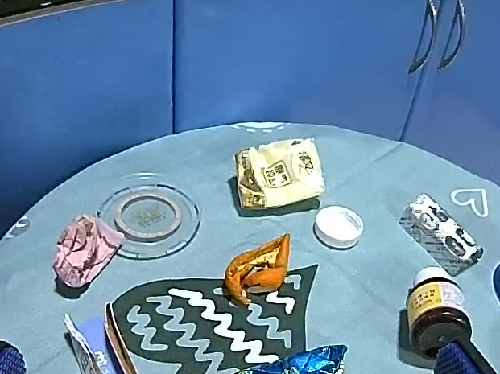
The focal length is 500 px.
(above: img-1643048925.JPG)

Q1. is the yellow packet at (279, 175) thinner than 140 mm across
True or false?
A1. True

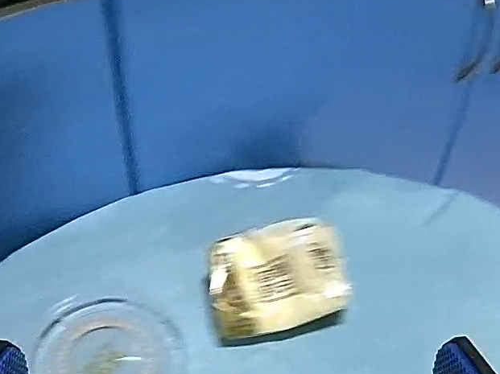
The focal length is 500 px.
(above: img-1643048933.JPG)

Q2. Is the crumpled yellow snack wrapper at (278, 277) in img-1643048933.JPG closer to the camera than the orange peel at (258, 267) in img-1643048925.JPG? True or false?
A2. True

